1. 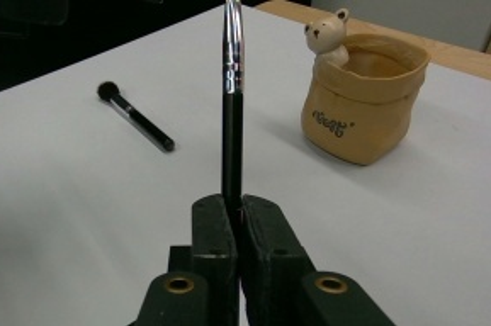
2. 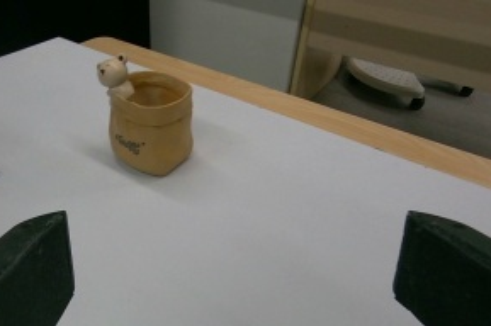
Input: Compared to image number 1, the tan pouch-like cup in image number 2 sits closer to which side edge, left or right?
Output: left
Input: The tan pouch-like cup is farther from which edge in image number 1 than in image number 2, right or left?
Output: left
